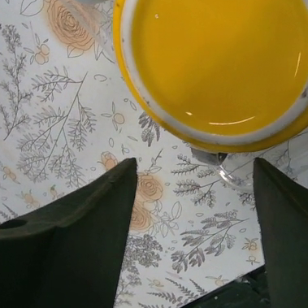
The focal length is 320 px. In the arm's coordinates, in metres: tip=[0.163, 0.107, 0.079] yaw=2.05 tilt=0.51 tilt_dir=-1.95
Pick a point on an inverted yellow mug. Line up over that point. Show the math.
Inverted yellow mug: at (222, 33)
Where the gripper would land: (233, 107)
Offset right in the image ~ 0.015 m (measured parallel to the ground, though from here the point appears left of the landing spot)
Offset up in the image ~ 0.066 m
Image right, in the arm's axes = (cos(yaw), sin(yaw)) = (cos(2.05), sin(2.05)) = (-0.461, 0.887)
Image up, in the arm's axes = (-sin(yaw), cos(yaw)) = (-0.887, -0.461)
Move = offset right * image right + offset up * image up = 0.015 * (-0.461, 0.887) + 0.066 * (-0.887, -0.461) = (-0.065, -0.017) m
Target = tip + move = (0.163, 0.107) + (-0.065, -0.017) = (0.098, 0.090) m
Distance to move = sqrt((-0.065)**2 + (-0.017)**2) = 0.067 m
Lined up already (within 0.02 m)? 0.067 >= 0.02, so no
